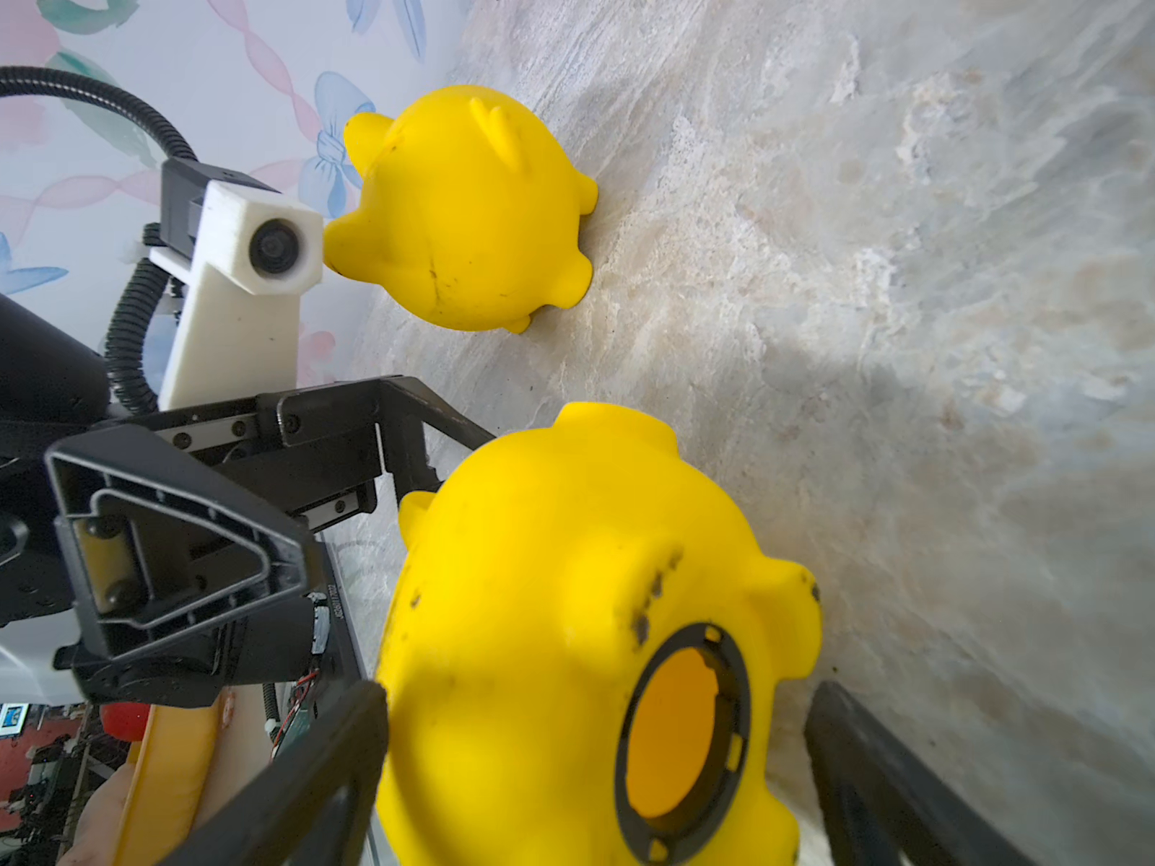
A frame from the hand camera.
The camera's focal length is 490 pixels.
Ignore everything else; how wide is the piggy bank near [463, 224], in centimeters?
Approx. 9.7 centimeters

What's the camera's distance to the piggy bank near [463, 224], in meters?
Approx. 0.214 meters

